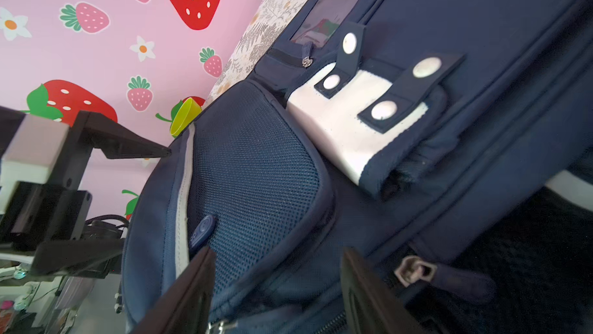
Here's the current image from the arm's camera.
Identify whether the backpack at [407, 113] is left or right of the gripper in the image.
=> right
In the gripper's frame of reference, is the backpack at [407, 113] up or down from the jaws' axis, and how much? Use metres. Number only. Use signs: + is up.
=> 0.044
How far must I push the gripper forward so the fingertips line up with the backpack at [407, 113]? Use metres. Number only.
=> 0.048
